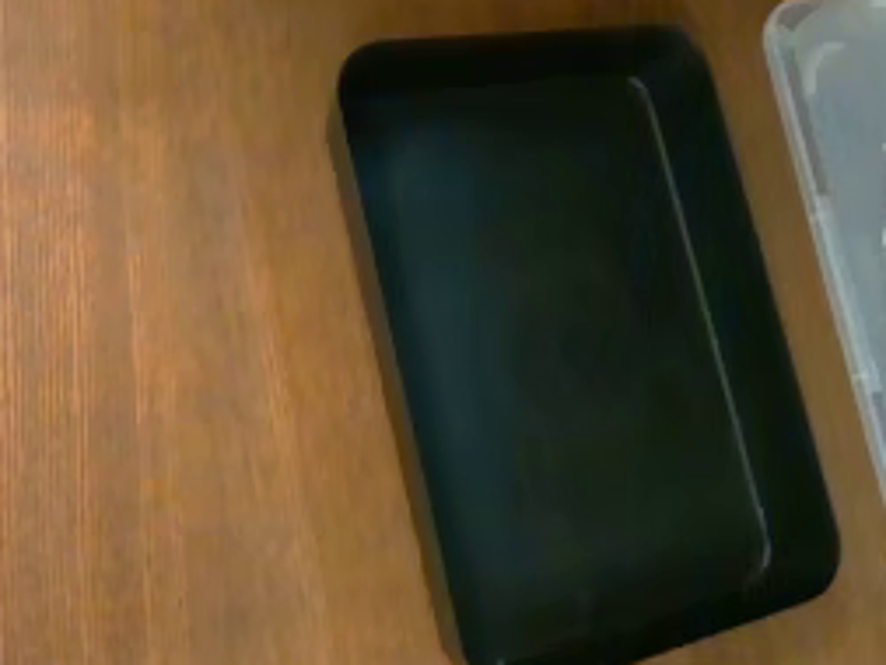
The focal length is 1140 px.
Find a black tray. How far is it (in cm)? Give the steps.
Pixel: (621, 495)
Opposite edges: (494, 41), (660, 649)
Size in pixels = sqrt((660 - 494)^2 + (649 - 41)^2) = 630 px
Real size ≈ 27.9 cm
Depth = focal length * real size / size in pixels = 1140 * 27.9 / 630 = 50.5 cm
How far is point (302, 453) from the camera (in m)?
0.454
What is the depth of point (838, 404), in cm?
57.0
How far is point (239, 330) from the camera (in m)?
0.456
